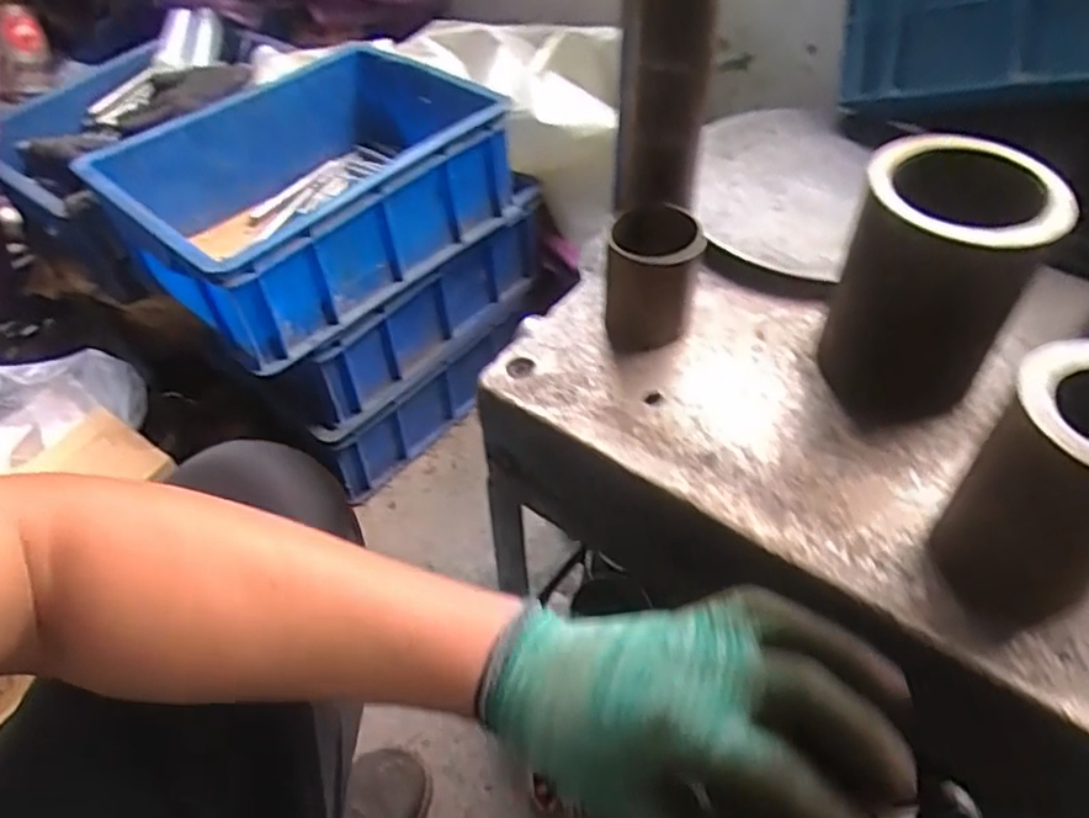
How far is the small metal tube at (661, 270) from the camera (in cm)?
60.4
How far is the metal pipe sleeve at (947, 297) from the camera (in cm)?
53.1
